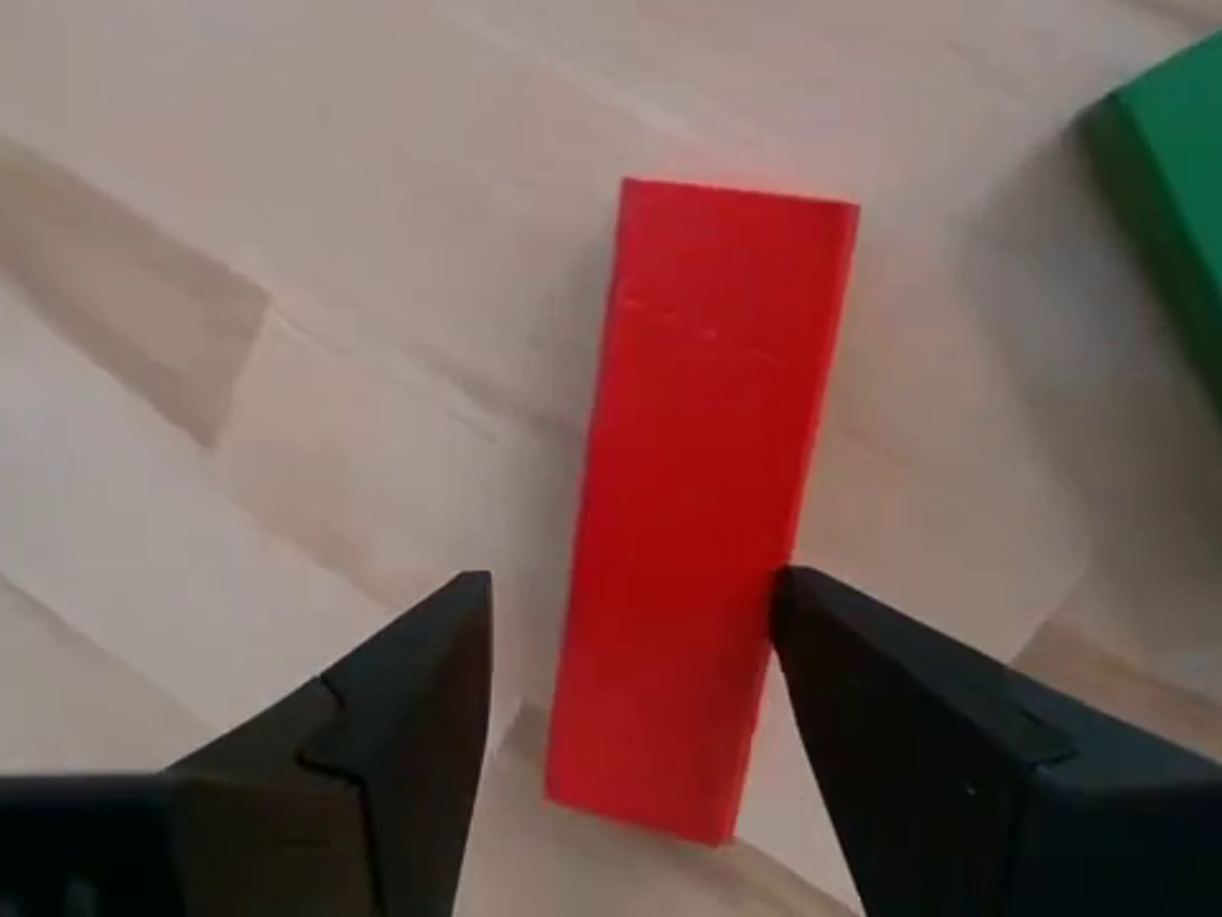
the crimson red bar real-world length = 88 mm
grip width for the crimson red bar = 28 mm
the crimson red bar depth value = 106 mm
